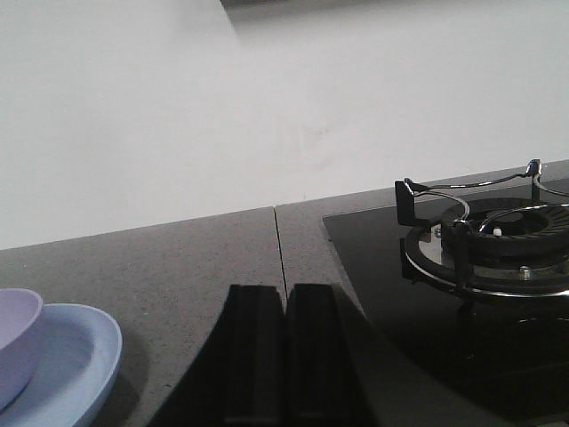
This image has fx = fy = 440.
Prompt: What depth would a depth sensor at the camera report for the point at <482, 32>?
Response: Along the camera's viewing axis, the point at <482, 32> is 630 millimeters out.

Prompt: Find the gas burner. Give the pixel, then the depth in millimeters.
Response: <498, 245>, 351 millimeters

